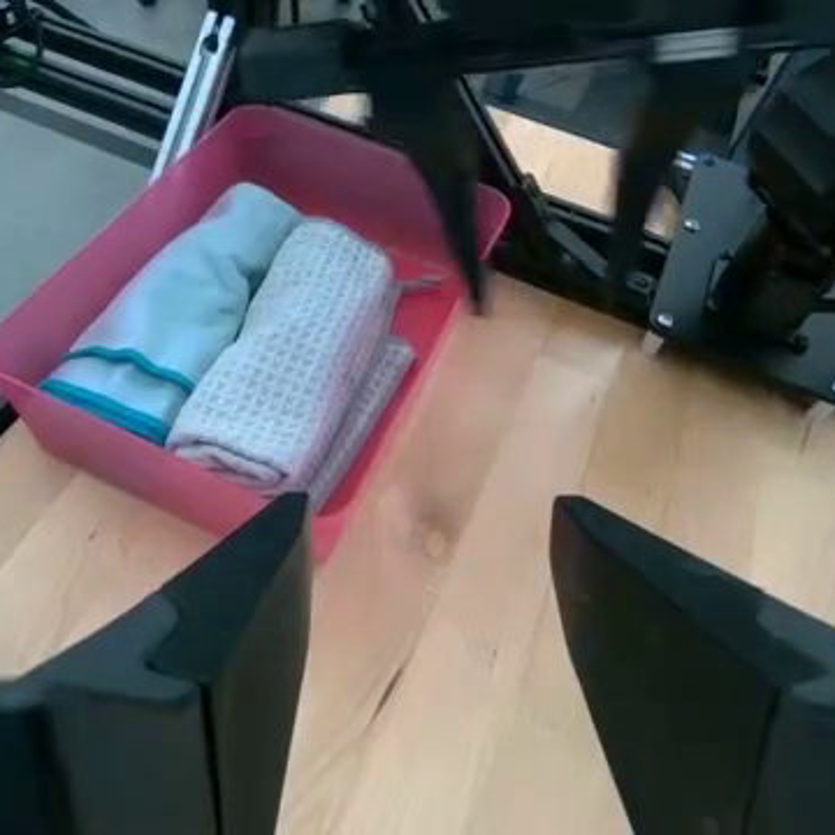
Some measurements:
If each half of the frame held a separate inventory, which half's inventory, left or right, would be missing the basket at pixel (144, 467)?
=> right
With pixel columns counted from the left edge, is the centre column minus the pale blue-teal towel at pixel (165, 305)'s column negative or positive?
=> positive
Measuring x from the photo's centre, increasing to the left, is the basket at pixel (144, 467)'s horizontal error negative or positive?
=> positive
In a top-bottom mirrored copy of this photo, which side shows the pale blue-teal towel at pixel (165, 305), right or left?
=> left
